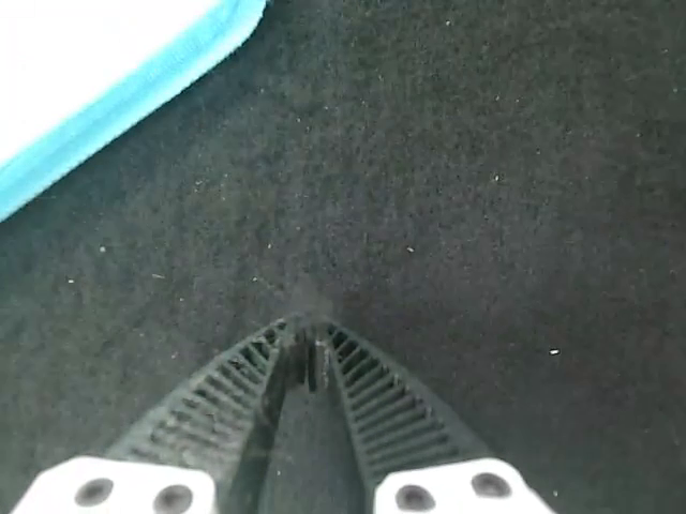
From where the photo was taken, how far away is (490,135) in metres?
0.144

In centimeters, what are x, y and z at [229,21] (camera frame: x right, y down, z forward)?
(-3.8, -7.3, 15.0)

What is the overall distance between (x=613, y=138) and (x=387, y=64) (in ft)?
0.229

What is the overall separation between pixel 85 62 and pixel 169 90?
2.7 centimetres

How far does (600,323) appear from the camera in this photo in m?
0.137

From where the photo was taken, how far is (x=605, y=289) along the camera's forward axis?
137 mm

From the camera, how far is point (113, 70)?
0.491 feet

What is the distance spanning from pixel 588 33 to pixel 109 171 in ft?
0.498

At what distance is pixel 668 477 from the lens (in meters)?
0.132

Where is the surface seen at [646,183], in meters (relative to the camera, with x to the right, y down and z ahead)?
(0.084, -0.021, 0.139)

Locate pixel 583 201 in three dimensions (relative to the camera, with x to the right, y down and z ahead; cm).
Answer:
(6.7, -1.6, 14.0)

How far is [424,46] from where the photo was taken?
0.484 ft

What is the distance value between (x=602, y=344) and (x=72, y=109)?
0.173m

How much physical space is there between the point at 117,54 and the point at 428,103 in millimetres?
97

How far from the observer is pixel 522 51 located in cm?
14.5

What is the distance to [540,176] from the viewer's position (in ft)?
0.463

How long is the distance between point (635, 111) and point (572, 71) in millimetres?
21

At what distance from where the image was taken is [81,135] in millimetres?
151
